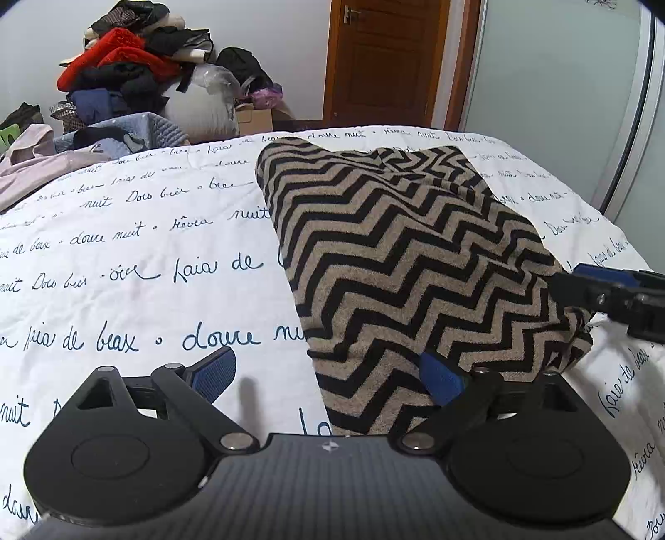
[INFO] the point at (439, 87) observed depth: 199.9 centimeters.
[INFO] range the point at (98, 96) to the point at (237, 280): 156.1 centimeters.
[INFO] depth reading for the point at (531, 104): 75.3 centimeters.
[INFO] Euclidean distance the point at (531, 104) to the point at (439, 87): 156.4 centimeters.
